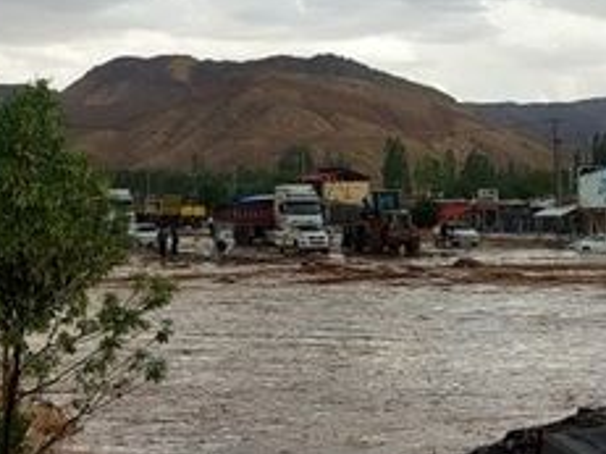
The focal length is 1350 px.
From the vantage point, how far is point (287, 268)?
56805 millimetres

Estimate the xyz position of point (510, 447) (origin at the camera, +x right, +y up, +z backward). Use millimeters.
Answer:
(2186, -2334, -14108)

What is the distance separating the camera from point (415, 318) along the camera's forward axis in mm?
34412

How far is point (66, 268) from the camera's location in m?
11.4

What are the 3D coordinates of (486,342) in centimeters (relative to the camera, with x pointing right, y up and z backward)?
(386, -243, -2818)

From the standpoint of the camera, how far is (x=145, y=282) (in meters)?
11.9

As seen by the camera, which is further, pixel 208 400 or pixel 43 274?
pixel 208 400

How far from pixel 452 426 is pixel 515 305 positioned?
20735 millimetres

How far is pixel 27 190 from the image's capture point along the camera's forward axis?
1101 centimetres

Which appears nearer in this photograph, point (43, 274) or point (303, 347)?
point (43, 274)

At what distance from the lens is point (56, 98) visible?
11166mm

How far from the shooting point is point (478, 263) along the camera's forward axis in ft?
189

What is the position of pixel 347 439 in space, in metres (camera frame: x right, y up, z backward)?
(0.56, -2.67, -16.97)

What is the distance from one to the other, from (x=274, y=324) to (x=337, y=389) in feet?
38.6

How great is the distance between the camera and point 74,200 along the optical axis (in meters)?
11.3

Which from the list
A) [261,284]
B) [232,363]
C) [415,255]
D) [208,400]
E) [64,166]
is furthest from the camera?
[415,255]

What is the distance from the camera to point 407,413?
748 inches

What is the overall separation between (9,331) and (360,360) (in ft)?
47.5

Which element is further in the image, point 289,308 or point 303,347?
point 289,308

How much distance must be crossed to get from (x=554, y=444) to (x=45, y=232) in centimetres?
482

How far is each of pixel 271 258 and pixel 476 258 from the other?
32.5ft

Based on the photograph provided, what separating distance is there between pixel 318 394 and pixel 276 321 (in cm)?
1299

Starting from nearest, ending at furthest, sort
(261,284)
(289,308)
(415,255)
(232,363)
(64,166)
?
(64,166)
(232,363)
(289,308)
(261,284)
(415,255)
